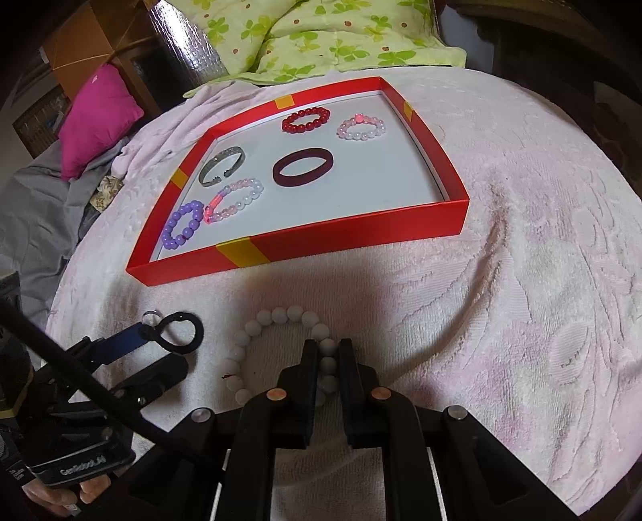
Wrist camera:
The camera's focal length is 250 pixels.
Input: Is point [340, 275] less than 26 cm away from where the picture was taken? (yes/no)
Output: Yes
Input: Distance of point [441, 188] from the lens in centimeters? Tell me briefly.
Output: Estimated at 15.1 cm.
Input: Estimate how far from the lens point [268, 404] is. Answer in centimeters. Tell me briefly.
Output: Close to 6.9 cm.
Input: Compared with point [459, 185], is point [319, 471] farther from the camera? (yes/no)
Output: No
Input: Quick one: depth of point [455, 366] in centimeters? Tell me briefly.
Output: Estimated at 9.2 cm.
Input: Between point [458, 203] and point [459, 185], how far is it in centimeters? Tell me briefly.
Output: My estimate is 1.7 cm.
